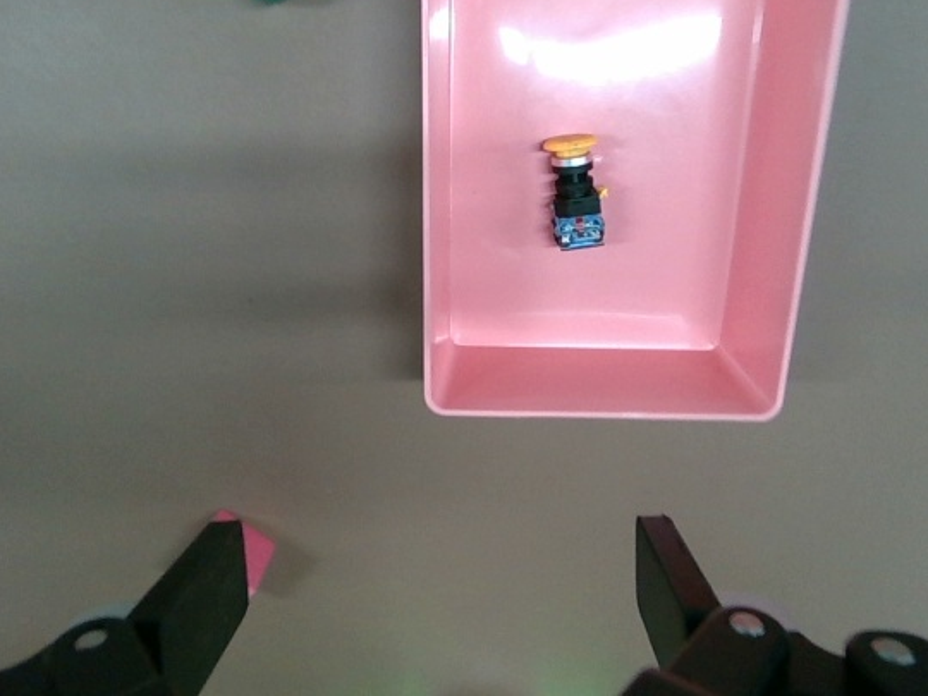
[request] What's the tool-frame vertical offset between the gripper's line and the button at (x=573, y=191), in cm? Positive means down.
[reply] -9.0
[request] What's the horizontal offset of the button at (x=573, y=191) from the tool tip in this view, in cm? Use signs: + is right.
[reply] +7.7
[request] How far away along the pointing direction is the button at (x=573, y=191) from the gripper fingertips, in cm?
[reply] 32.3
